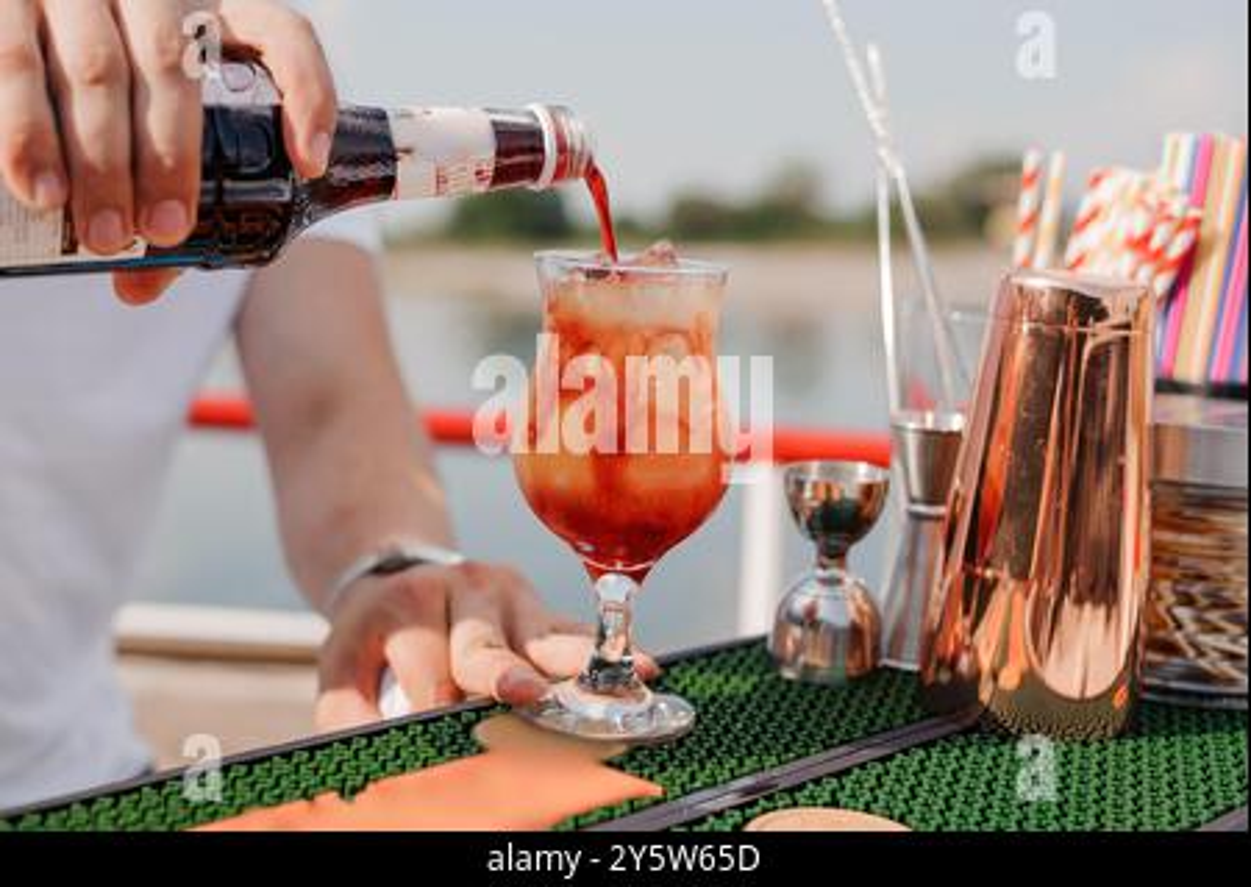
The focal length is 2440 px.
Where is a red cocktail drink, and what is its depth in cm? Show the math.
Location: (621, 454)
Edge pixels: (610, 738), (638, 259)
Span in the image = √((638 − 610)² + (738 − 259)²) = 480 px
Physical span ≈ 18.1 cm
Depth = focal length × physical span ÷ span in the image = 2440 × 18.1 ÷ 480 = 92.0 cm
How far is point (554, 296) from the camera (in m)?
0.93
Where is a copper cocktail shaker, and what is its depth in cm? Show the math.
Location: (1049, 513)
Edge pixels: (1021, 729), (1077, 279)
Span in the image = √((1077 − 1021)² + (729 − 279)²) = 453 px
Physical span ≈ 17.5 cm
Depth = focal length × physical span ÷ span in the image = 2440 × 17.5 ÷ 453 = 94.3 cm
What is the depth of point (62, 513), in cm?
126.1
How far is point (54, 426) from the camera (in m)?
1.25
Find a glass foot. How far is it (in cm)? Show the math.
Location: (612, 715)
Edge pixels: (518, 710), (693, 718)
Span in the image = √((693 − 518)² + (718 − 710)²) = 175 px
Physical span ≈ 6.6 cm
Depth = focal length × physical span ÷ span in the image = 2440 × 6.6 ÷ 175 = 92.0 cm
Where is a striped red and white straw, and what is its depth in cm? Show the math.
Location: (1027, 209)
Edge pixels: (1021, 265), (1035, 148)
Span in the image = √((1035 − 1021)² + (265 − 148)²) = 118 px
Physical span ≈ 5.4 cm
Depth = focal length × physical span ÷ span in the image = 2440 × 5.4 ÷ 118 = 111.7 cm
